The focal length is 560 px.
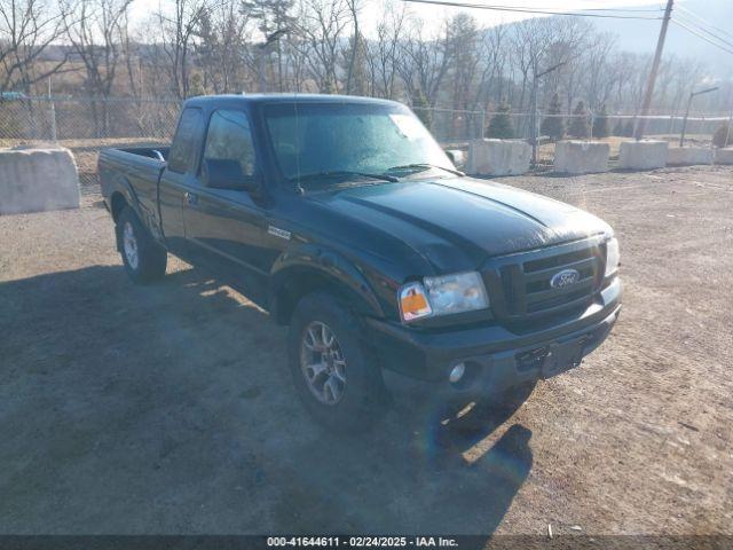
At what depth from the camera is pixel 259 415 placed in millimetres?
3703

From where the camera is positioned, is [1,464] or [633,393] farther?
[633,393]

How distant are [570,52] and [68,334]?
72645 mm

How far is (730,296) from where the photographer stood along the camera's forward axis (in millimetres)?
6156

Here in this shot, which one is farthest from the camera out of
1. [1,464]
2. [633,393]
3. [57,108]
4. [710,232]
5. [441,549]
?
[57,108]

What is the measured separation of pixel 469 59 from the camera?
184ft

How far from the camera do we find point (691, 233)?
364 inches

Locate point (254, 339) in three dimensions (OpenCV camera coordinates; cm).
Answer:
(-97, 56, 488)

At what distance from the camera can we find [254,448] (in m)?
3.34

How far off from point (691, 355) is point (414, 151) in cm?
285

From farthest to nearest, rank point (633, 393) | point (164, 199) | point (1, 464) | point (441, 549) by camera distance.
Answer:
1. point (164, 199)
2. point (633, 393)
3. point (1, 464)
4. point (441, 549)

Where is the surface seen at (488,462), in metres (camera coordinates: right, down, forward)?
(0.70, 1.08, 3.21)

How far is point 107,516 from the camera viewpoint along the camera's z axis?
278 cm

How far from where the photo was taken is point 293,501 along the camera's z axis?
2.90 metres

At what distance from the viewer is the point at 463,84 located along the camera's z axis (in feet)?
186

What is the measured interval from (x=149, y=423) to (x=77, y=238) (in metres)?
5.91

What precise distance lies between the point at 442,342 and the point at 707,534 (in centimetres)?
157

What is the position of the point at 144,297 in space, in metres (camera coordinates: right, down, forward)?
(-2.34, 0.24, 5.91)

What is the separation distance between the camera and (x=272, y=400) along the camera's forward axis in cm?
389

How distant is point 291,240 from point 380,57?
54318 mm

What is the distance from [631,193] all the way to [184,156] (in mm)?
12165

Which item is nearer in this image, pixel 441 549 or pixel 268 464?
pixel 441 549
